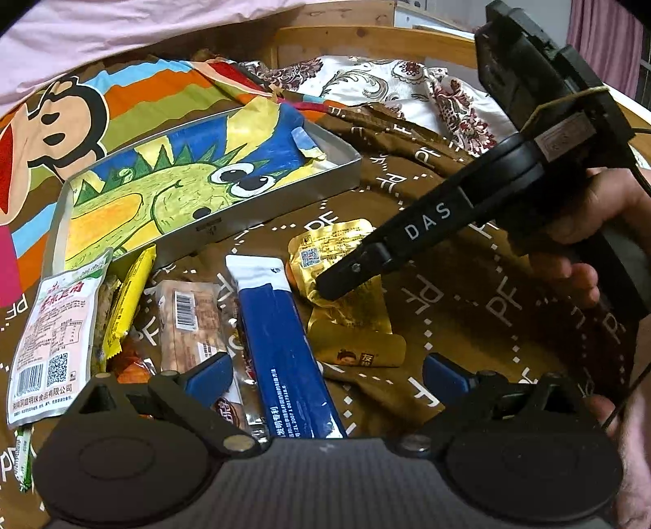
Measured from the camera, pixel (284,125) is 390 mm away.
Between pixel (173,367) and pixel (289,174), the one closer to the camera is pixel (173,367).
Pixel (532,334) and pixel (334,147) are 285 mm apart.
